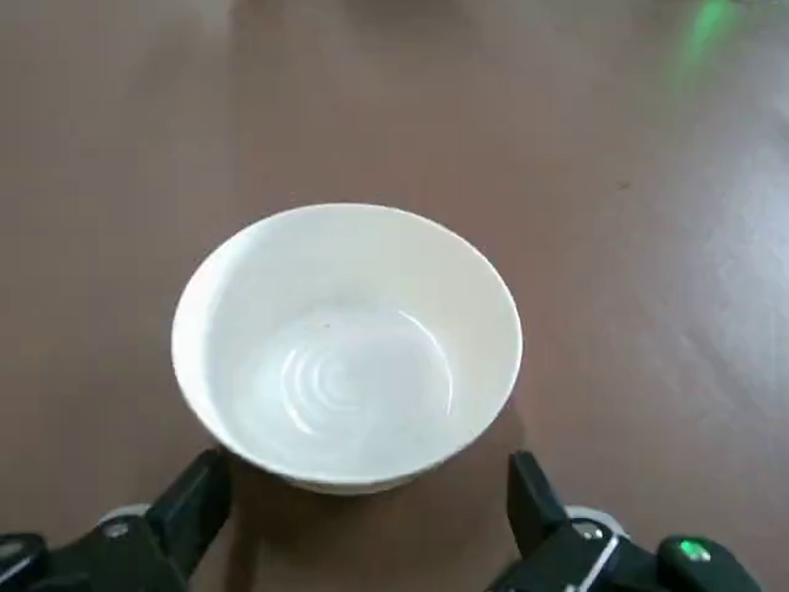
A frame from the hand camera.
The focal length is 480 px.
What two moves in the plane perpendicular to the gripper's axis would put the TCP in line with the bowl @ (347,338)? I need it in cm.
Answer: left by 1.3 cm, then up by 3.1 cm
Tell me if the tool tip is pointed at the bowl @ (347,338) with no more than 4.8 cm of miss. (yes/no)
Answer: yes
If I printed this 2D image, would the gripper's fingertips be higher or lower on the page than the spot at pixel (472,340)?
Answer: lower
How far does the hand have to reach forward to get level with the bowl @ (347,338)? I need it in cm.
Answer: 4.4 cm
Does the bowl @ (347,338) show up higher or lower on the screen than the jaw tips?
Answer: higher
